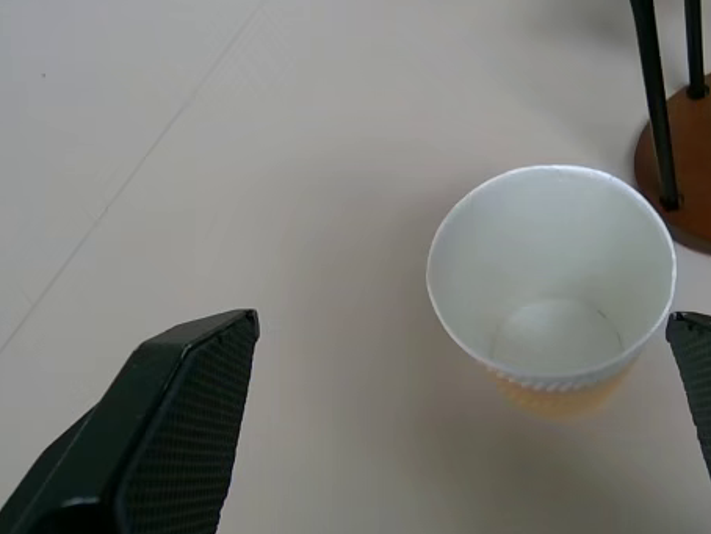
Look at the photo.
- farther-by the spot at pixel x=39, y=360 vs the spot at pixel x=194, y=337 (inches): 9.7
- sensor-to-spot at pixel x=101, y=127 distance (inches): 16.0
- farther one between the spot at pixel x=224, y=384 and the spot at pixel x=583, y=376: spot at pixel x=583, y=376
- nearer to lens (the spot at pixel x=248, y=49 / the spot at pixel x=561, y=351): spot at pixel x=561, y=351
